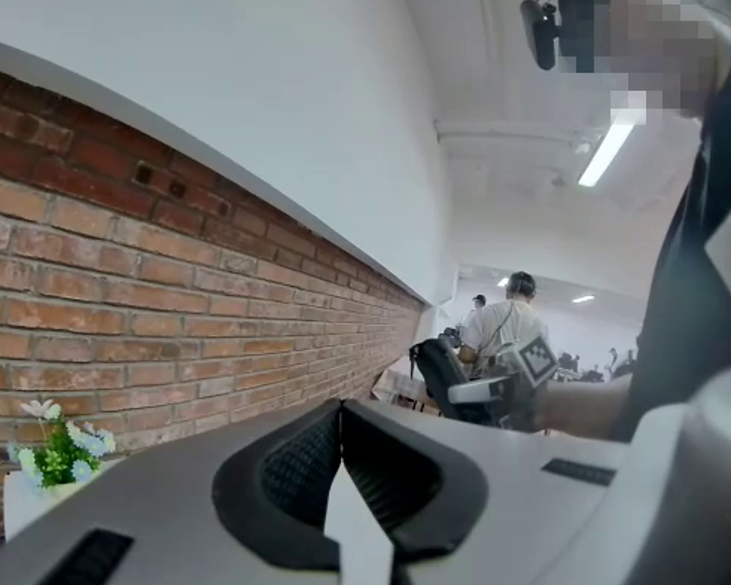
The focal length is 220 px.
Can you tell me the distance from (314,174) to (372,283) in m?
0.904

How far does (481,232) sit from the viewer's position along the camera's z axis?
297.3 centimetres

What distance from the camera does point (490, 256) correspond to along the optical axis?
291.7cm

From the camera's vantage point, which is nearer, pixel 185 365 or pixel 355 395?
pixel 185 365

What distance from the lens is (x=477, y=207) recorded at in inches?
117.91

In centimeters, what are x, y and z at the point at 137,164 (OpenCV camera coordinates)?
(-41.7, -24.7, 26.0)

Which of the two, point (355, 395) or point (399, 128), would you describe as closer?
point (399, 128)

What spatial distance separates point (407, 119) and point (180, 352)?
1.432m

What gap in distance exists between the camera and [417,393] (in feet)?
5.711

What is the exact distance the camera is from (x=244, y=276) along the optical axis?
1.824 ft

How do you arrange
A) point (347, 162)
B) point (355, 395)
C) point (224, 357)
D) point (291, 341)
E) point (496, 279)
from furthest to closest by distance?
point (496, 279) > point (355, 395) > point (291, 341) > point (347, 162) > point (224, 357)

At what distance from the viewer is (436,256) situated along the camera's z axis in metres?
2.503

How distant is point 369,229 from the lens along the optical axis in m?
0.880

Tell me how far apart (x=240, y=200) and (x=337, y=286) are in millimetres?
586

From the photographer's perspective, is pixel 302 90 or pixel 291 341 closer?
pixel 302 90

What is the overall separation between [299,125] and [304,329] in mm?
684

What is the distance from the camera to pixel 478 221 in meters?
2.988

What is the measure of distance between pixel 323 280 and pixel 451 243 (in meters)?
2.685

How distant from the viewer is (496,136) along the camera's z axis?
5.219ft

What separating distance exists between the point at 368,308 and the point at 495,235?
2.487 meters

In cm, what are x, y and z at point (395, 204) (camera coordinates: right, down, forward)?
(15.4, -43.4, 108.2)

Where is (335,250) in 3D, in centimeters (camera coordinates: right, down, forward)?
(-12.5, -17.9, 94.2)

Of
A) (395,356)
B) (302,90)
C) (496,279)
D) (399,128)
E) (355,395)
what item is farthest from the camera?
(496,279)
